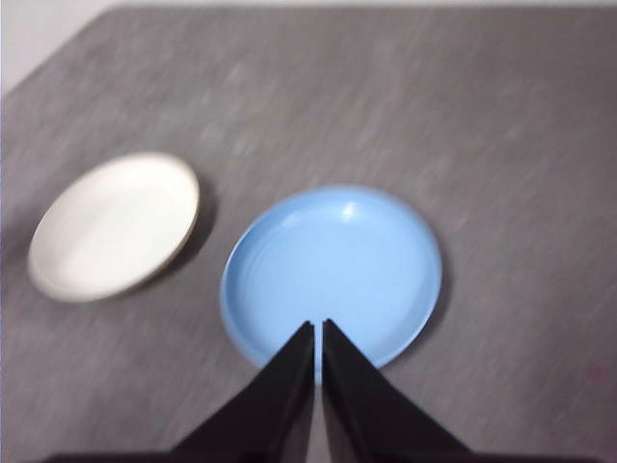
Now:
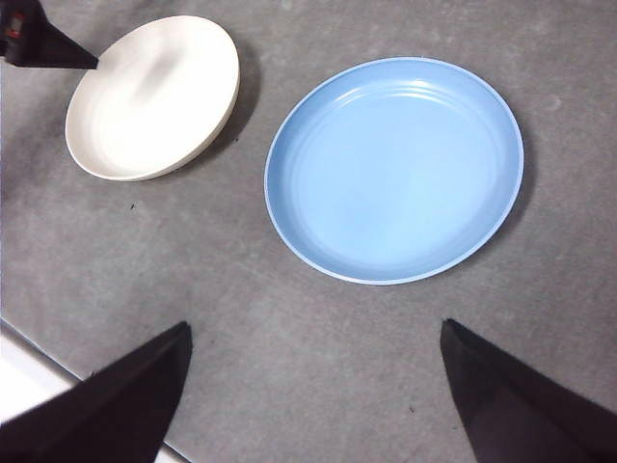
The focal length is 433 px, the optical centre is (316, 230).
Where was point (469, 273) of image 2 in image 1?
[407, 366]
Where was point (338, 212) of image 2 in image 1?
[290, 317]
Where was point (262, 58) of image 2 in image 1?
[220, 187]
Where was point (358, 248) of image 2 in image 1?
hidden
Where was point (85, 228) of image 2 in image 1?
[42, 345]
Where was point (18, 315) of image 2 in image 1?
out of view
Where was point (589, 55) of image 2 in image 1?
[482, 184]
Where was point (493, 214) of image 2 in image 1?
[420, 312]
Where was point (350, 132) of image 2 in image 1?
[298, 247]
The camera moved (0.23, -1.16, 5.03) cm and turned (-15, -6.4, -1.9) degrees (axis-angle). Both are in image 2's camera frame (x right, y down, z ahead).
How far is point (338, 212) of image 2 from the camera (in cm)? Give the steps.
In image 1: (290, 317)
Lens distortion: small
Without the rotation = (290, 317) rotated by (15, 6.4, 1.9) degrees = (338, 202)
Disparity in y = 202 - 212 = -10 px
Pixels from centre = 202 - 230 = -28 px
Depth = (focal length · move down - pixels from centre · move ahead) / disparity = (433 · (-1.16) - (-28) · 5.03) / (-10) = (-502.28 - (-140.84)) / (-10) = -361.44 / (-10) = 36.1 cm
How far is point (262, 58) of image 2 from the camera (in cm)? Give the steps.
In image 1: (220, 187)
Lens distortion: small
Without the rotation = (220, 187) rotated by (15, 6.4, 1.9) degrees = (269, 66)
Disparity in y = 66 - 58 = 8 px, too small to triangulate
Depth ≈ 45.3 cm
